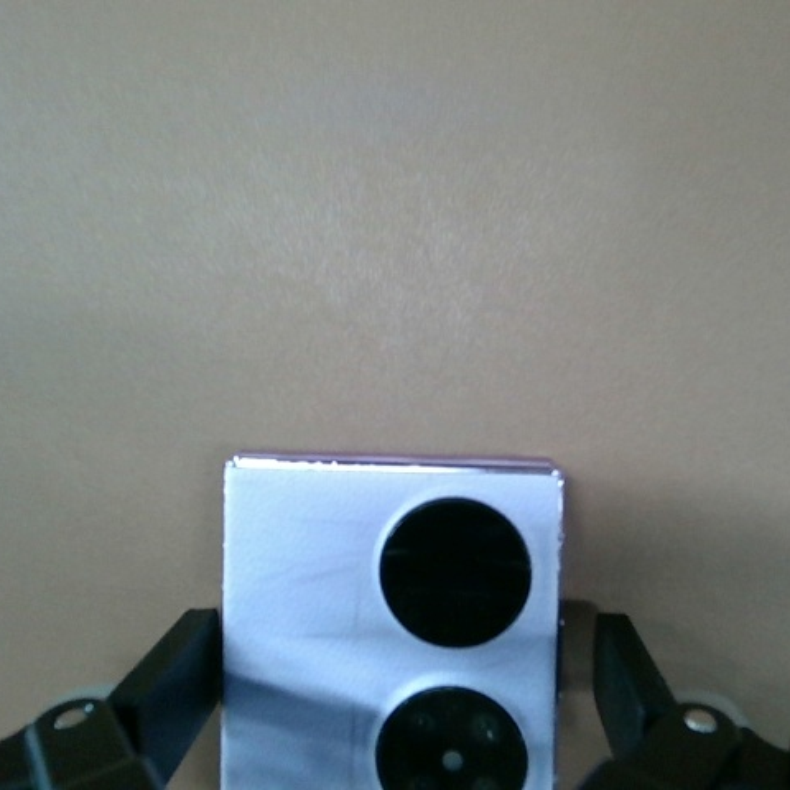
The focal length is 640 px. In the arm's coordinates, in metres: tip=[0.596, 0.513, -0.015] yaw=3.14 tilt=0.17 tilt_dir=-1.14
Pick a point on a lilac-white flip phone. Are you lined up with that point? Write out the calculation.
Lilac-white flip phone: pixel (390, 622)
Going straight down, the gripper lands at: (414, 629)
Error right in the image ≈ -0.001 m
Error up in the image ≈ 0.010 m
Image right, in the arm's axes = (cos(yaw), sin(yaw)) = (cos(3.14), sin(3.14)) = (-1.000, 0.002)
Image up, in the arm's axes = (-sin(yaw), cos(yaw)) = (-0.002, -1.000)
Move = error right × image right + error up × image up = -0.001 × (-1.000, 0.002) + 0.010 × (-0.002, -1.000) = (0.001, -0.010) m
Target = tip + move = (0.596, 0.513) + (0.001, -0.010) = (0.597, 0.503) m
Distance to move = √(0.001² + (-0.010)²) = 0.010 m
Lined up (within 0.02 m)? 0.010 < 0.02, so yes
